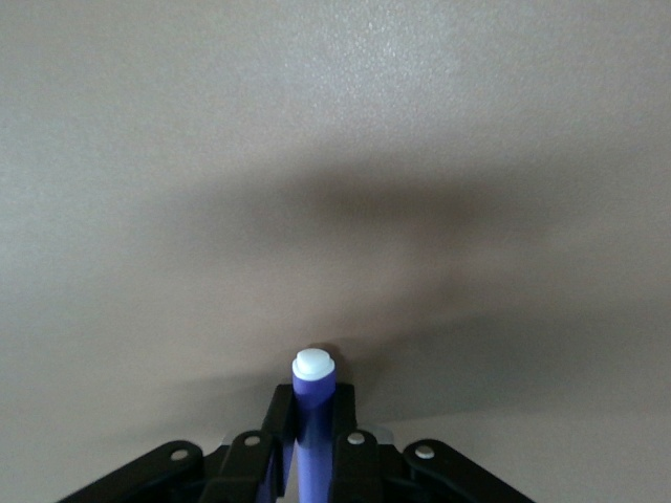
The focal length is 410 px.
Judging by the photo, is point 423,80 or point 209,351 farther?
point 209,351

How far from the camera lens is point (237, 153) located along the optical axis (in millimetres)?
127

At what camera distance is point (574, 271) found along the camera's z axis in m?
0.13

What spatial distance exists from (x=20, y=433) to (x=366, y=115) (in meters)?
0.20

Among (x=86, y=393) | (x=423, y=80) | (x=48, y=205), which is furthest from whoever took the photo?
(x=86, y=393)

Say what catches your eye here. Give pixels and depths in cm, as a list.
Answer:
- purple pen (311,420): 14.4 cm

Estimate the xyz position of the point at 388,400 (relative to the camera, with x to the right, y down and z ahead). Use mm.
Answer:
(19, 54, 152)

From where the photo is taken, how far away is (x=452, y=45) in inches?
4.40

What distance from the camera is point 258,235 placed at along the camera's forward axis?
5.27 inches

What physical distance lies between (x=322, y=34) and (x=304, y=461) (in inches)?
5.63

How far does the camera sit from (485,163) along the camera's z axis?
121mm

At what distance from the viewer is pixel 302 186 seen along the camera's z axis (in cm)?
12.8

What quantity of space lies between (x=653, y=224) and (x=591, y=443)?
0.08m

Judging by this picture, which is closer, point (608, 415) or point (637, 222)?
point (637, 222)

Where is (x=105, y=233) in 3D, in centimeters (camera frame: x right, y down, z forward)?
(-8.0, -0.8, 13.9)

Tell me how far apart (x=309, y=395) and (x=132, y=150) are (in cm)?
10.1

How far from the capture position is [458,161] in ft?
0.40

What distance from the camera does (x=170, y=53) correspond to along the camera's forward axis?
12.1cm
